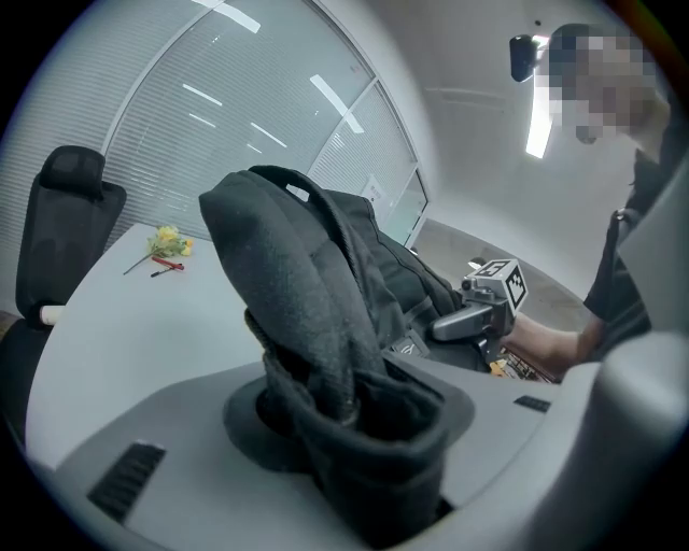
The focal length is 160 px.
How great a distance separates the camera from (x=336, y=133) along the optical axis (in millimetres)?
925

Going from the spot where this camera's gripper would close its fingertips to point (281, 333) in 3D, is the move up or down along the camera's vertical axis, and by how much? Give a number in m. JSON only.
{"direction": "up", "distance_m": 0.023}

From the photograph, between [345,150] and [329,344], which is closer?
[329,344]

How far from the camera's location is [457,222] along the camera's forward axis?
225.0cm

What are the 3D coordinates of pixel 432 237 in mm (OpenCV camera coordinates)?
(2172, -962, 3776)

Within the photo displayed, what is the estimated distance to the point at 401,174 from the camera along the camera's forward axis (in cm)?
159.4

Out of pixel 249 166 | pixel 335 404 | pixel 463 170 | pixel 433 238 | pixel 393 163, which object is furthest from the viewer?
pixel 433 238

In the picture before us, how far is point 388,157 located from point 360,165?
0.401m

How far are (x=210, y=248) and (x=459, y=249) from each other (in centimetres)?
447.2

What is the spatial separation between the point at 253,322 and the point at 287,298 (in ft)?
0.098

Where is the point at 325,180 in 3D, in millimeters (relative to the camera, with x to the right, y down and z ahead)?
(-150, -688, 1070)

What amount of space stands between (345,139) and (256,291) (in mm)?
1359

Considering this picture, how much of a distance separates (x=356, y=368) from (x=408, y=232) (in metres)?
2.697

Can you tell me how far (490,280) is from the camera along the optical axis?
0.221m

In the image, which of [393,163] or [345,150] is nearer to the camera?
[345,150]

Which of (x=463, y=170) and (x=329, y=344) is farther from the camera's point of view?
(x=463, y=170)

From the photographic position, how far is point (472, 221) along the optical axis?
2125 mm

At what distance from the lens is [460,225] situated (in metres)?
2.217

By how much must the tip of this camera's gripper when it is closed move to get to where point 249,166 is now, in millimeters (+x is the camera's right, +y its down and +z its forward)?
(-539, -651, 600)

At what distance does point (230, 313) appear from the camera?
412 millimetres

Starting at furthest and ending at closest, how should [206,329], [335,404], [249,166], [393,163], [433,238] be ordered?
1. [433,238]
2. [393,163]
3. [249,166]
4. [206,329]
5. [335,404]

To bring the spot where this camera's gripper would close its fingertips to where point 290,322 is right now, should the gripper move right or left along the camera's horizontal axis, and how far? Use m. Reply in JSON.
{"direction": "left", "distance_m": 0.037}

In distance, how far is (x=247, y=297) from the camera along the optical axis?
0.081 meters

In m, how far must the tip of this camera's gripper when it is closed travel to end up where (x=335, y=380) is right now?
0.037

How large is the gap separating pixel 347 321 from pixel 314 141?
1.199 metres

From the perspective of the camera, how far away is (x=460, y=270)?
3641 mm

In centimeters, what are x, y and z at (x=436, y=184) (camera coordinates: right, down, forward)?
(144.9, -146.3, 221.6)
